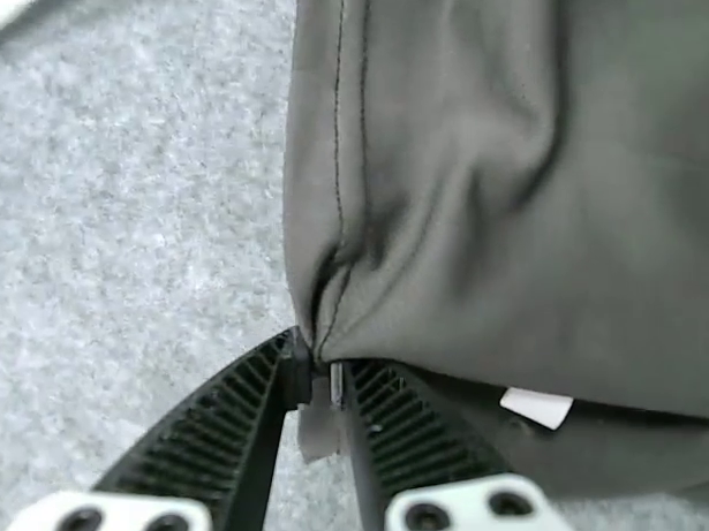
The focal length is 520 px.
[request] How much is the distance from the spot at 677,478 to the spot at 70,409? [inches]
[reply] Approximately 6.7 inches.
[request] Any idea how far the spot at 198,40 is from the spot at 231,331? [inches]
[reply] Approximately 3.3 inches.
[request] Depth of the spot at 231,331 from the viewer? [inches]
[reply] Approximately 6.0 inches.
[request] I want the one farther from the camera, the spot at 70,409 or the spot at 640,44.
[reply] The spot at 70,409.
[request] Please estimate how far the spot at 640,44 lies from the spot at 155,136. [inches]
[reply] Approximately 5.0 inches.
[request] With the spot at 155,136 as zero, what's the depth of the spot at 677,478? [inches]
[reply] Approximately -0.9 inches.
